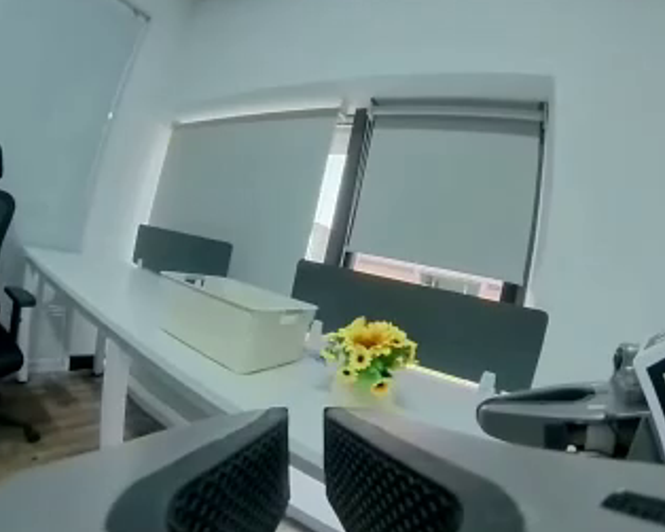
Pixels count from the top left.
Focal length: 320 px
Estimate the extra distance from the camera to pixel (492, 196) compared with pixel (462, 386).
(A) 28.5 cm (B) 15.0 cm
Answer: (A)
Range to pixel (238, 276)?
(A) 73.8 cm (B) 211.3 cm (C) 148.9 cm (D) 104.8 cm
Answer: (C)
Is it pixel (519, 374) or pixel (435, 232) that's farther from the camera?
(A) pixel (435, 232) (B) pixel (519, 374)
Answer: (A)
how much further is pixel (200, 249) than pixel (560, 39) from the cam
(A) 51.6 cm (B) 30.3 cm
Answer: (A)
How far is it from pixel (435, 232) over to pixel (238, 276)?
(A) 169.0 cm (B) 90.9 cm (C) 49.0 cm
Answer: (B)
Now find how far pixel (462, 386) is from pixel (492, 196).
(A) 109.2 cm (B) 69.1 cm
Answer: (B)
